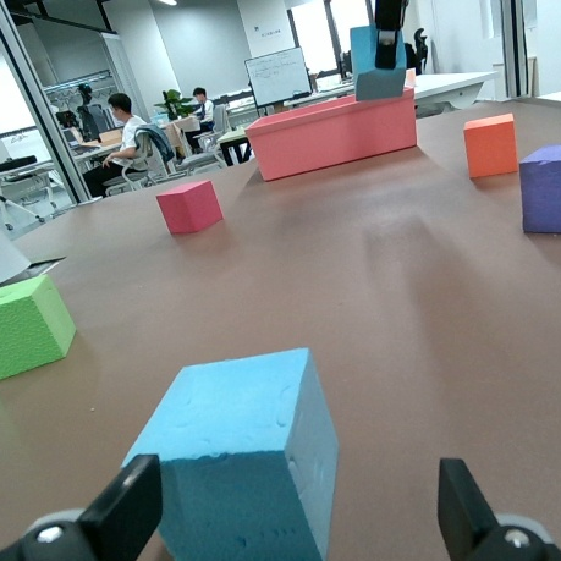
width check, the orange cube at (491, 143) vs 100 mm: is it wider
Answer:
No.
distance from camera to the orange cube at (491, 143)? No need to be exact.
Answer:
23 in.
